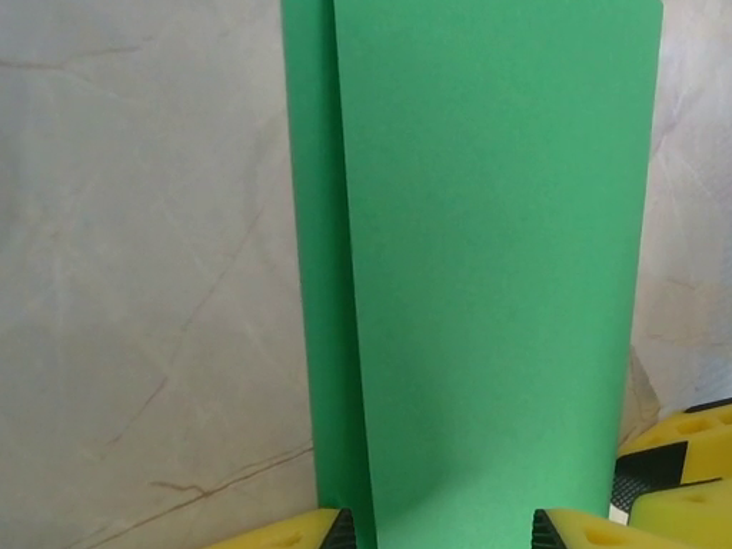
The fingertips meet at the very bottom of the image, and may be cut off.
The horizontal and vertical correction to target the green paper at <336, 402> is 0.7 inches left and 0.9 inches up.
